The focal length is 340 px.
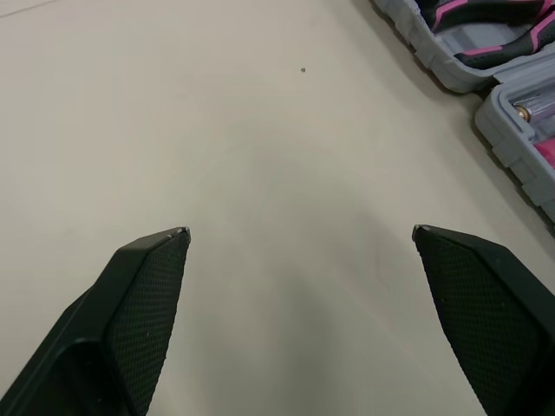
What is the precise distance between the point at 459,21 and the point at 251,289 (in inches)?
8.23

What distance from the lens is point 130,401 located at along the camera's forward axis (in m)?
0.06

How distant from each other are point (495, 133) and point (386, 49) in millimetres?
85

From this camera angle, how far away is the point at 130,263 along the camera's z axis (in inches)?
2.73

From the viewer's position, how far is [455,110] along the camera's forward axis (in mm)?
198

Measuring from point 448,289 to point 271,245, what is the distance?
0.280ft

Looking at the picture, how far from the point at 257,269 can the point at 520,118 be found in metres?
0.15

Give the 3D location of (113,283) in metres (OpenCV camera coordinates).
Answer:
(-0.030, 0.014, 0.064)

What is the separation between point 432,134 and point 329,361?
13.4 cm

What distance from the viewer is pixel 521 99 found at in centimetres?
19.0

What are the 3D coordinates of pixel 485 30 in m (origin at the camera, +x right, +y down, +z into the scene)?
(0.137, -0.113, 0.214)

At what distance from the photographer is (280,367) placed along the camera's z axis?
132 millimetres

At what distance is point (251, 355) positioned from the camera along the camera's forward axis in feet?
0.43

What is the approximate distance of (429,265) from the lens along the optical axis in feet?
0.31

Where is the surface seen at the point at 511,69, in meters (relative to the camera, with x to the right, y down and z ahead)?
(0.137, -0.079, 0.191)

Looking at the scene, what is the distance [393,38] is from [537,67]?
0.09 metres

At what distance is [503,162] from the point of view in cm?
17.9

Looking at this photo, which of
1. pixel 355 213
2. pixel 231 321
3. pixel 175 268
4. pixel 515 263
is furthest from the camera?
pixel 355 213

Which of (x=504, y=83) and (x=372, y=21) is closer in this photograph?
(x=504, y=83)

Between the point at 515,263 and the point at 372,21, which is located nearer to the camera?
the point at 515,263

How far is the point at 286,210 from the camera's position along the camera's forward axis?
0.539 feet

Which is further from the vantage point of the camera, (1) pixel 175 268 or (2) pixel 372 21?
(2) pixel 372 21

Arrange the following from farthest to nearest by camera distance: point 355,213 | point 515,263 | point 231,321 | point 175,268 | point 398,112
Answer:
point 398,112, point 355,213, point 231,321, point 175,268, point 515,263
